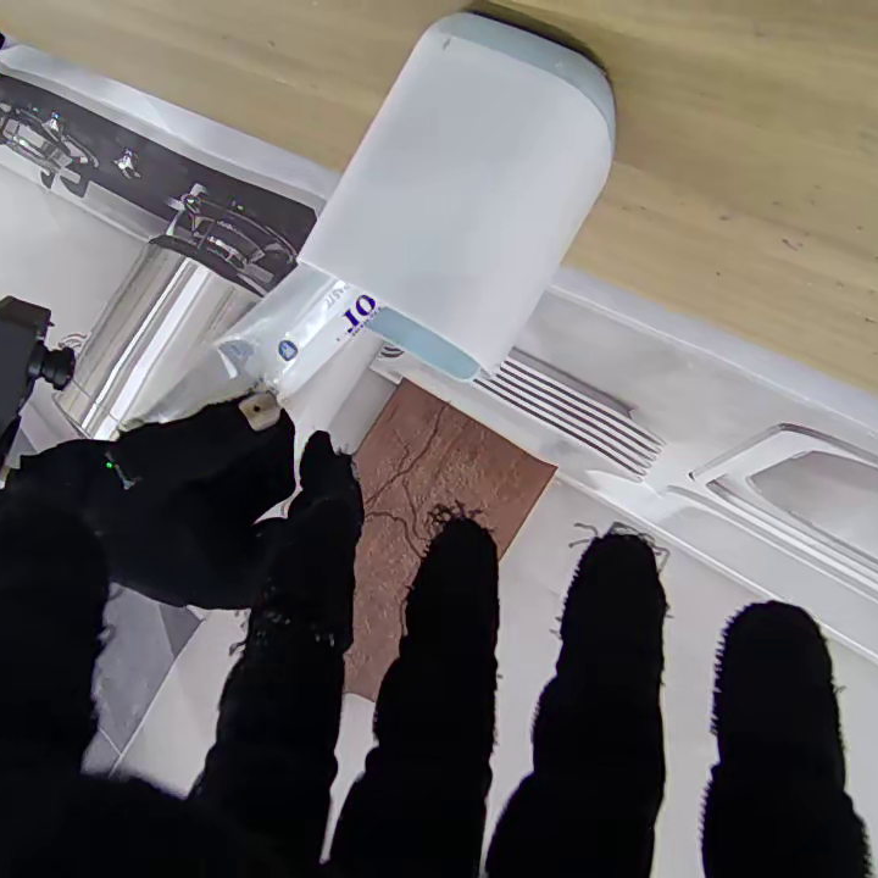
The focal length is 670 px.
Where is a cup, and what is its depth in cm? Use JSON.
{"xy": [463, 195], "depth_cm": 25.0}
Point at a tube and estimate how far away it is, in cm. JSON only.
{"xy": [300, 342], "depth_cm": 27.4}
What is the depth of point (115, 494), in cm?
26.8
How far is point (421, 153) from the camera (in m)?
0.254
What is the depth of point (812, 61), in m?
0.188
